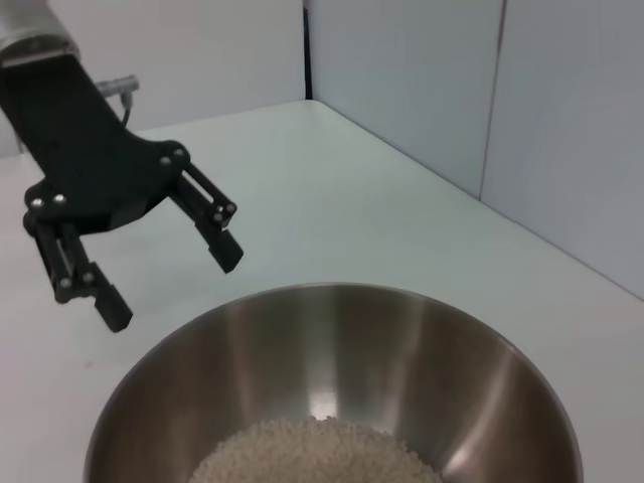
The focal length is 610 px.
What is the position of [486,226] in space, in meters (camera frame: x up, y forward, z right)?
(0.016, 0.609, 0.157)

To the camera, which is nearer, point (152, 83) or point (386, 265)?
point (386, 265)

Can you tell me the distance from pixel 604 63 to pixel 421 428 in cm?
30.9

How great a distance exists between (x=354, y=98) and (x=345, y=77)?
33mm

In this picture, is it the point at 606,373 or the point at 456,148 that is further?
the point at 456,148

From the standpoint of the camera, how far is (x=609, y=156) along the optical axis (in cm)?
49.1

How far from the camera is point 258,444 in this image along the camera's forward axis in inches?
14.76

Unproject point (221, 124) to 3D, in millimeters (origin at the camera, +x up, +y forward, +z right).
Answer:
(167, 860, -151)

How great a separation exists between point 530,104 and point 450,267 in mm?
163

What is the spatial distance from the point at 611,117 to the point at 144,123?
0.60 meters

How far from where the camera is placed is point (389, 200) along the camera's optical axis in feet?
2.17

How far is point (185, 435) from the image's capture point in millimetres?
352

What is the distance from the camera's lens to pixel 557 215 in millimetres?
560

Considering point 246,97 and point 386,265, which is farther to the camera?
point 246,97

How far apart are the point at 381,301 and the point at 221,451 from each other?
13.3 cm

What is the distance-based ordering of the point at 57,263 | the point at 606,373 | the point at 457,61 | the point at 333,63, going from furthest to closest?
the point at 333,63 → the point at 457,61 → the point at 606,373 → the point at 57,263

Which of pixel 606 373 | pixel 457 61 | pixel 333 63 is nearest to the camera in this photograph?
pixel 606 373

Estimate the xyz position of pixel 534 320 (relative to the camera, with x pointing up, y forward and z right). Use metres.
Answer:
(-0.061, 0.485, 0.163)

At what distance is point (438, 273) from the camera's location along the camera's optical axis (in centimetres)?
54.1

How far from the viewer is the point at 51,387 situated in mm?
431

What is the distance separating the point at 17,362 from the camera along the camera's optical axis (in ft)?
1.48

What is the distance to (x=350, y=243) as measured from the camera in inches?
23.11
